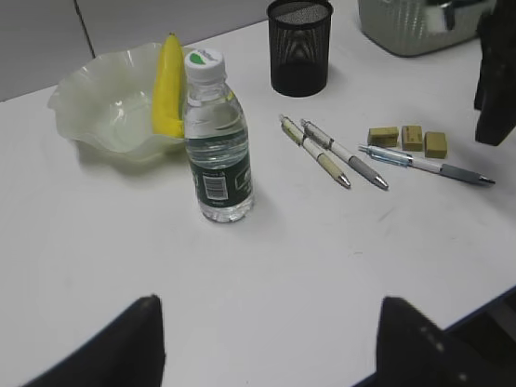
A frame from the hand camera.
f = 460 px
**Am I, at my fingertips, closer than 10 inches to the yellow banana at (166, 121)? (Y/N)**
N

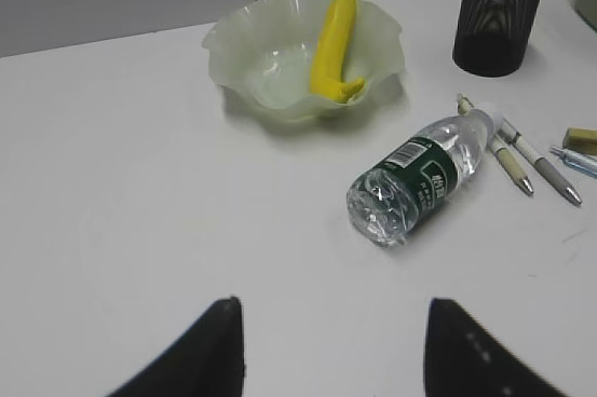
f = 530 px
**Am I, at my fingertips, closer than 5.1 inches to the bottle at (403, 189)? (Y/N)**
N

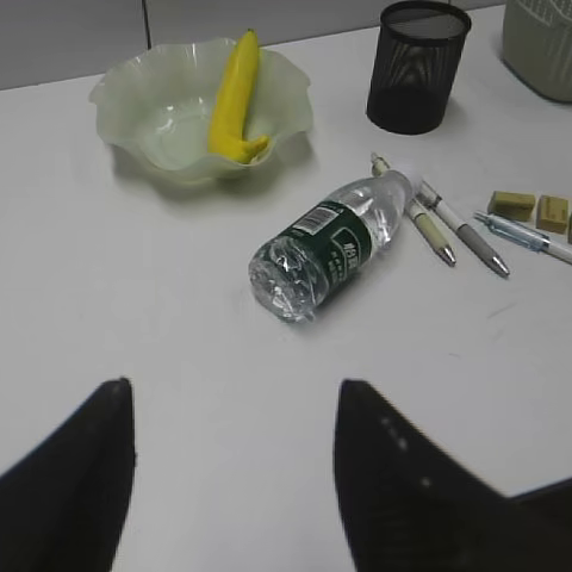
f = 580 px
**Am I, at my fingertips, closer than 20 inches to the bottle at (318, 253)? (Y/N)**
Y

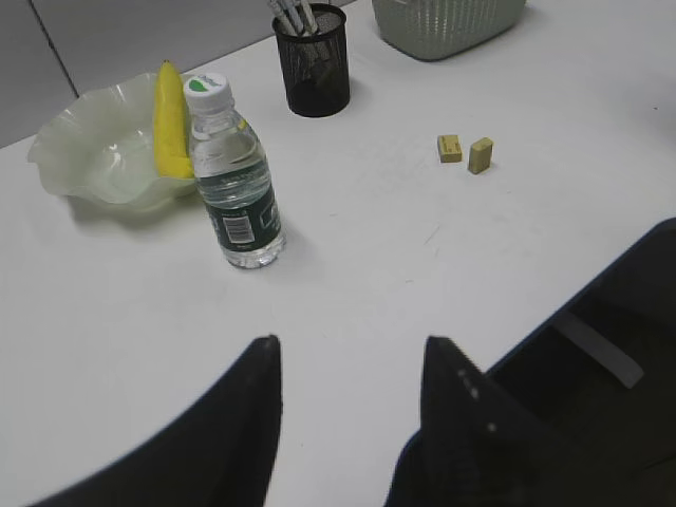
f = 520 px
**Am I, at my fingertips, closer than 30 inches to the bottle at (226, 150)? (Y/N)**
Y

